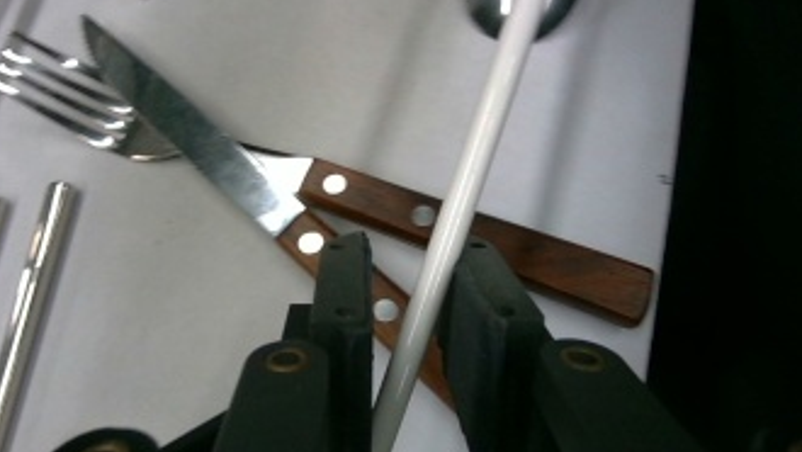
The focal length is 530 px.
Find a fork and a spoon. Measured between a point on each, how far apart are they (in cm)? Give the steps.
Fork: pixel (49, 81), depth ≈ 18.0 cm
Spoon: pixel (487, 3), depth ≈ 16.4 cm
Difference in the image plane ≈ 14.7 cm
Depth difference = 18.0 − 16.4 = 1.6 cm
Total distance = √(difference in the image plane² + depth difference²) = √(14.7² + 1.6²) = 14.8 cm
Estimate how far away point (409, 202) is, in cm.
14.5
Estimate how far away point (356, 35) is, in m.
0.172
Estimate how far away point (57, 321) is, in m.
0.160
